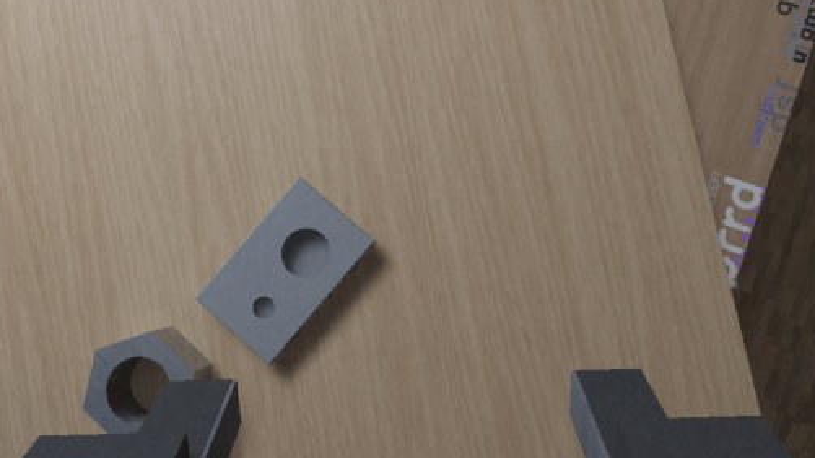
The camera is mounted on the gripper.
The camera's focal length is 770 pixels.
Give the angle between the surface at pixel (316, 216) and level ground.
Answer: Approx. 0 degrees
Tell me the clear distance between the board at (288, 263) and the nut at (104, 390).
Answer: Approx. 0.6 inches
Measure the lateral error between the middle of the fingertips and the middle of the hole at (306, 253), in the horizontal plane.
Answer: Approx. 2.4 inches
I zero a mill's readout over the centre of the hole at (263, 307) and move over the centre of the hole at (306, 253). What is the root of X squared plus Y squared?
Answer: Approx. 1.0 inches
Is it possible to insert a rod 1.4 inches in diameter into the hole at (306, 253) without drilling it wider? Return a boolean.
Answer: False
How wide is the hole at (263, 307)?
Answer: Approx. 0.3 inches
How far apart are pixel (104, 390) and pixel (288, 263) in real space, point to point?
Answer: Approx. 3.2 inches
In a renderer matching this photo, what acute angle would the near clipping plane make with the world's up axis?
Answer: Approx. 84 degrees
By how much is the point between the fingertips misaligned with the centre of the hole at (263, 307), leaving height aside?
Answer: Approx. 2.7 inches
